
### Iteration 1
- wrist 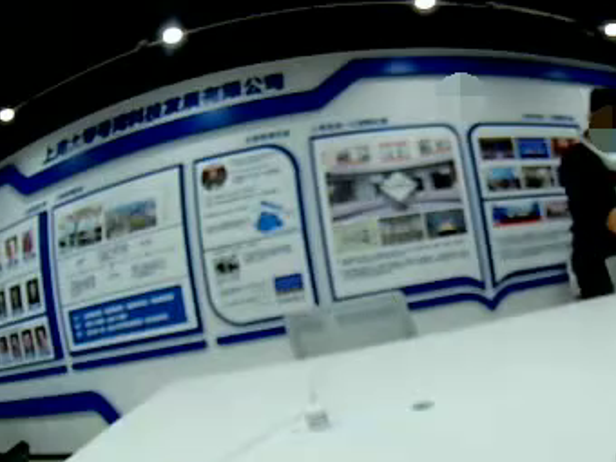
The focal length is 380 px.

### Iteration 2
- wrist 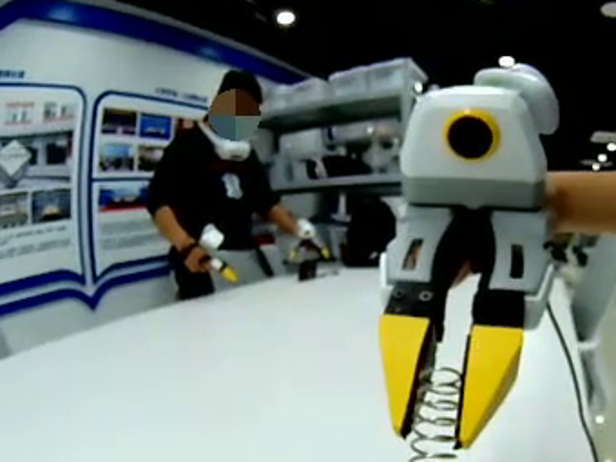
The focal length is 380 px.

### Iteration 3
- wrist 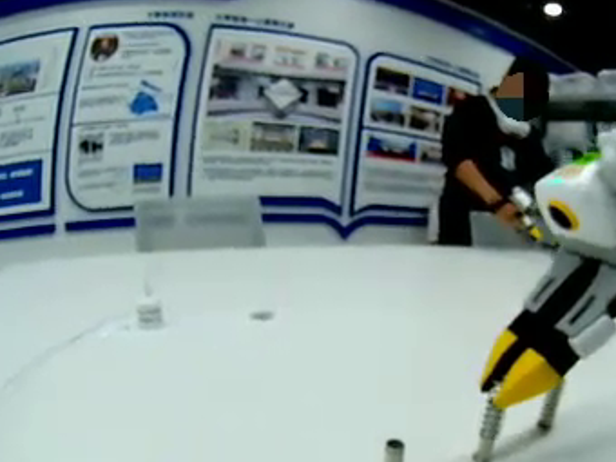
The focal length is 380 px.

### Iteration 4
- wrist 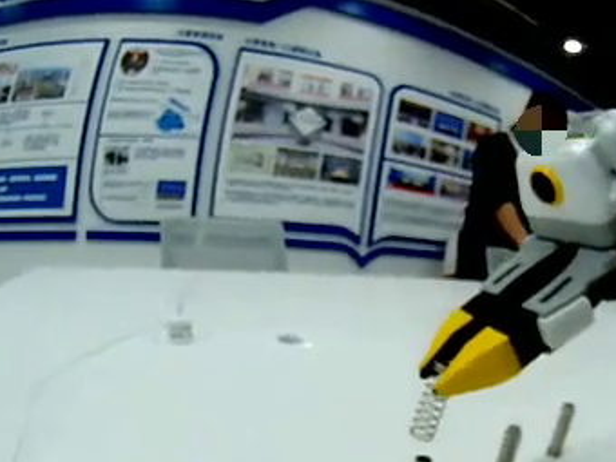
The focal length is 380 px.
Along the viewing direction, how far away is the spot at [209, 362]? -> 0.47 meters
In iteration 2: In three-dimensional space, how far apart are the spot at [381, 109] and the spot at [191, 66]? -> 1.43 meters
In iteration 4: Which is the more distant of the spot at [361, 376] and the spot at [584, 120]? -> the spot at [584, 120]
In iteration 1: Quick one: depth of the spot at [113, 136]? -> 2.51 meters
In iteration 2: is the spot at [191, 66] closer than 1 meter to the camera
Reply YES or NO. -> NO
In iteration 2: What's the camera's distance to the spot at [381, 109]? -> 2.58 meters
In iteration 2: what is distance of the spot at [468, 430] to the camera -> 0.11 meters
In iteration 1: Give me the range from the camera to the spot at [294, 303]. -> 2.29 meters
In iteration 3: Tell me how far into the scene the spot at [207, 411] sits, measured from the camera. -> 0.32 meters
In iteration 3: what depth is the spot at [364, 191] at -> 2.48 meters
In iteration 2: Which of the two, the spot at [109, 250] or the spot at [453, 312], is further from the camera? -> the spot at [109, 250]
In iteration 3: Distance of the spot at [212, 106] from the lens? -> 2.11 meters
